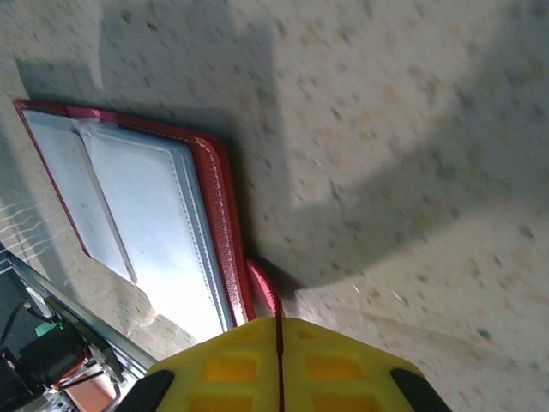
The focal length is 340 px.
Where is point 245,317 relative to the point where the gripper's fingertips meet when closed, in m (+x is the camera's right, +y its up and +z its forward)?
(-0.012, -0.004, 0.029)

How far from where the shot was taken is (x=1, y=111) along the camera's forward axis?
219 mm

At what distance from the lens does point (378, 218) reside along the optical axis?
78 millimetres

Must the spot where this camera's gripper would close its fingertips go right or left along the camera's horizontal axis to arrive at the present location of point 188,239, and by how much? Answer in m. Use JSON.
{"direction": "left", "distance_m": 0.031}

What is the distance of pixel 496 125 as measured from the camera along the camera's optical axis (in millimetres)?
55

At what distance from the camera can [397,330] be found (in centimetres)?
9.1

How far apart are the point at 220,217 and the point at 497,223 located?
0.072 m

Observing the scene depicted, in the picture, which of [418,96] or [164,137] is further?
[164,137]

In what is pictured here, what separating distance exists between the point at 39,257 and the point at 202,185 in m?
0.405

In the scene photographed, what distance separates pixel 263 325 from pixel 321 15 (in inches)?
2.74

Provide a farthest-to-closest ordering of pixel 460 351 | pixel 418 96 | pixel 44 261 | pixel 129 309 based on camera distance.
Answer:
pixel 44 261 → pixel 129 309 → pixel 460 351 → pixel 418 96

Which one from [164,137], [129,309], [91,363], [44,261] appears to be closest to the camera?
[164,137]

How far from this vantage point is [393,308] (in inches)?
3.50

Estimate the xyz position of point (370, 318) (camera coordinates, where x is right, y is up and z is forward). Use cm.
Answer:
(2.7, -3.1, 9.6)

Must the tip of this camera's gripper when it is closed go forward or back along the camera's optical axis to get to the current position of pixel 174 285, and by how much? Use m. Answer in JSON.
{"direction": "forward", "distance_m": 0.049}

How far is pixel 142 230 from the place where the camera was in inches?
5.39

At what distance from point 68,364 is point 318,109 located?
498 mm

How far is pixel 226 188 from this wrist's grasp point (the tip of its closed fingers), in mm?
44

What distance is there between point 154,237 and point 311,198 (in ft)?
0.241

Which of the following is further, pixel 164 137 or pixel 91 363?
pixel 91 363

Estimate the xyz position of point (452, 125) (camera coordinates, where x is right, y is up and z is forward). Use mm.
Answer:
(31, 15, 59)

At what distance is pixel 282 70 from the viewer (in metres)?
0.075

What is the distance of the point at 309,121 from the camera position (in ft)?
0.254

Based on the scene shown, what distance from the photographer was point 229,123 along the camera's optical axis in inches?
3.68

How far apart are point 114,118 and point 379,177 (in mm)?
101

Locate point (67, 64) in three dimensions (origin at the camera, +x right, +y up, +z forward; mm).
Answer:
(-84, 59, 134)

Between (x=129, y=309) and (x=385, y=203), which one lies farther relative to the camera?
(x=129, y=309)
